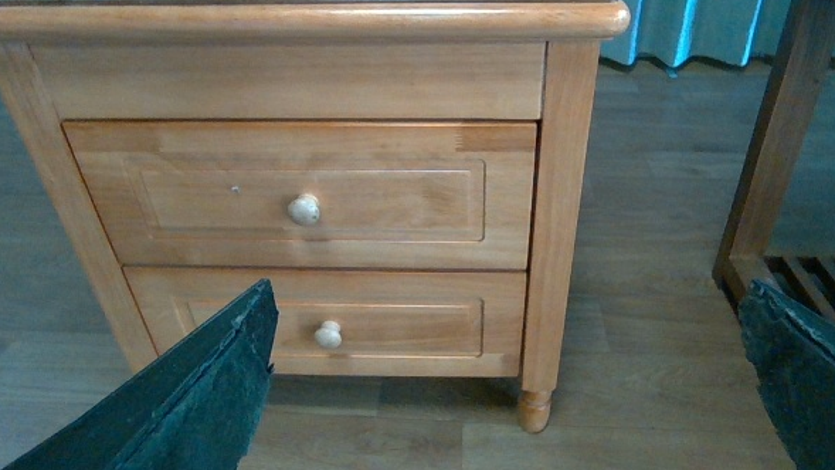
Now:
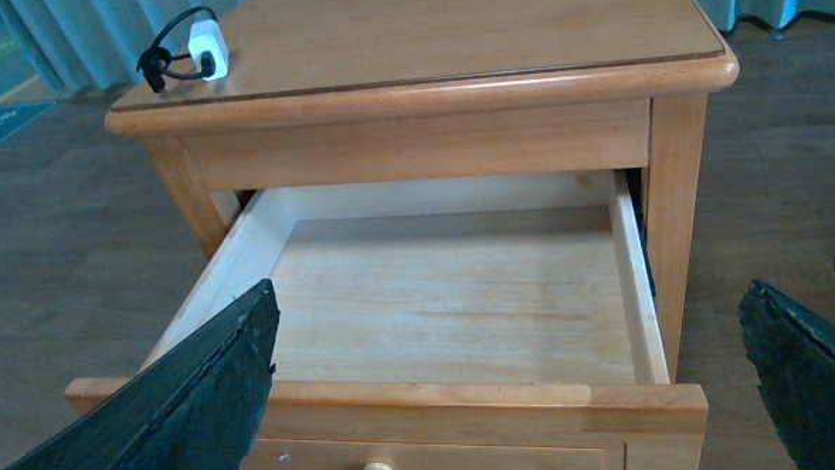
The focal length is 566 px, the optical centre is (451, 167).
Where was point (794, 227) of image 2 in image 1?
[678, 239]
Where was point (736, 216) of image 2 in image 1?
[626, 226]
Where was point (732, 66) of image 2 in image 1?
[624, 13]
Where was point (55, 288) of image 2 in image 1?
out of view
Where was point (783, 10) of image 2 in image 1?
[677, 51]
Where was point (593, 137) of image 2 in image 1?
[488, 80]
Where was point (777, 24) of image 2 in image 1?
[672, 64]
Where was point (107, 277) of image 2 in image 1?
out of view
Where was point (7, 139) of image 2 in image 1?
out of view
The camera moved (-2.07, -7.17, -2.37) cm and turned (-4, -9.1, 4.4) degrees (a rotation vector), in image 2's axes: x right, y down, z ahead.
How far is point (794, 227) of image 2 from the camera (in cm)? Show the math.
In image 1: (678, 239)
Lens distortion: small
Corrected for the turn = (678, 239) rotated by (4, 9.1, -4.4) degrees = (793, 181)
Shift in y = 181 - 227 = -46 px
Pixels from centre = 181 - 167 = 14 px
Depth = (focal length · move down - pixels from centre · move ahead) / shift = (566 · (-7.17) - 14 · (-2.37)) / (-46) = (-4058.22 - (-33.18)) / (-46) = -4025.04 / (-46) = 87.5 cm
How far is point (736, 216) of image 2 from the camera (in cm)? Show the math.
In image 1: (626, 226)
Lens distortion: small
Corrected for the turn = (626, 226) rotated by (4, 9.1, -4.4) degrees = (732, 171)
Shift in y = 171 - 216 = -45 px
Pixels from centre = 171 - 167 = 4 px
Depth = (focal length · move down - pixels from centre · move ahead) / shift = (566 · (-7.17) - 4 · (-2.37)) / (-45) = (-4058.22 - (-9.48)) / (-45) = -4048.74 / (-45) = 90.0 cm
